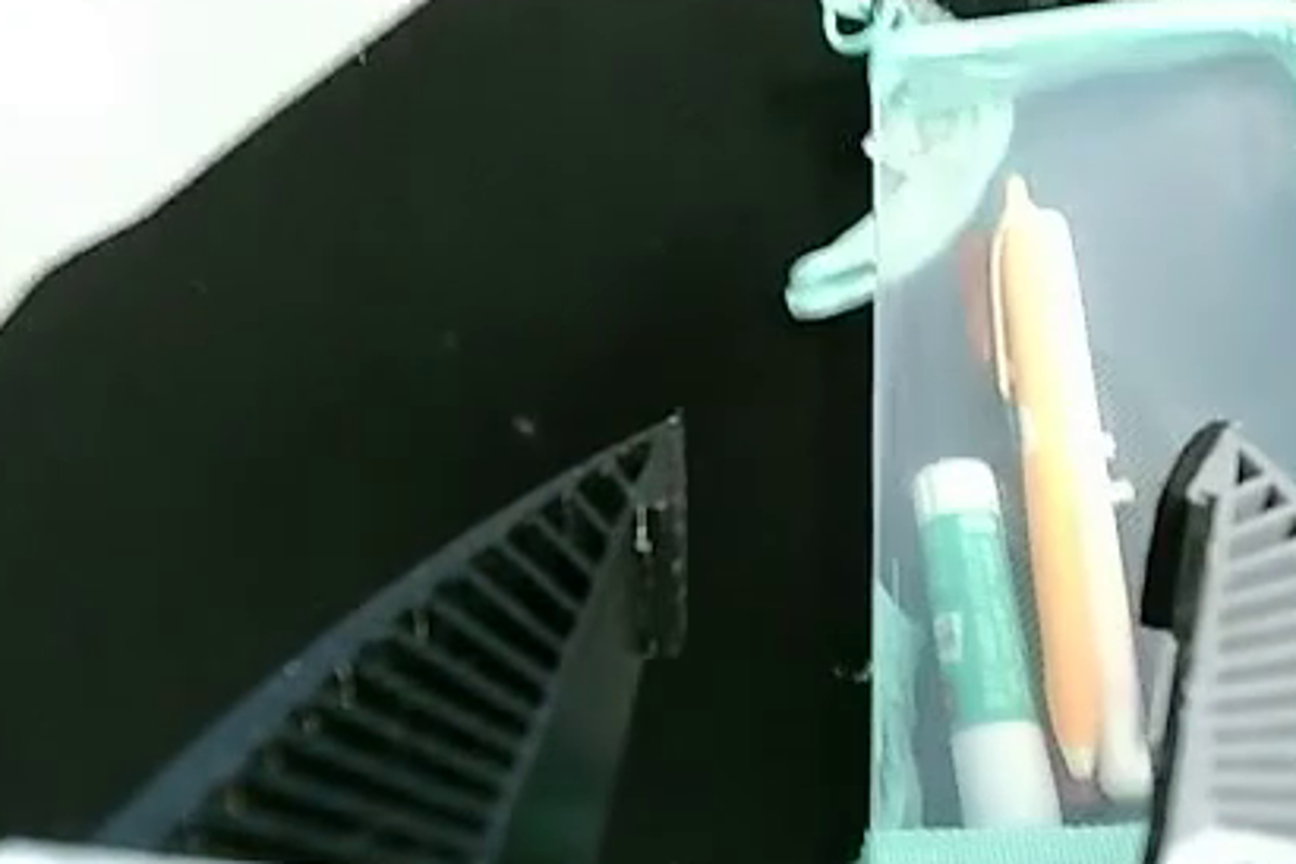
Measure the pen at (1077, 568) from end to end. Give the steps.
True size ~ 14.5 cm
Opposite edges: (1021, 180), (1111, 798)
Size in pixels = sqrt((1111 - 1021)**2 + (798 - 180)**2) = 625 px
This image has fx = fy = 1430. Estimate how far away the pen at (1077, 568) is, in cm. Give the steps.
Distance from the camera = focal length * true size / size in pixels = 1430 * 14.5 / 625 = 33.2 cm
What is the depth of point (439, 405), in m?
0.39
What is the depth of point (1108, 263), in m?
0.34
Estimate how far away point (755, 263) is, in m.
0.38
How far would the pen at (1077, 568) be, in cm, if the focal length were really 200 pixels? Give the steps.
Distance from the camera = focal length * true size / size in pixels = 200 * 14.5 / 625 = 4.6 cm
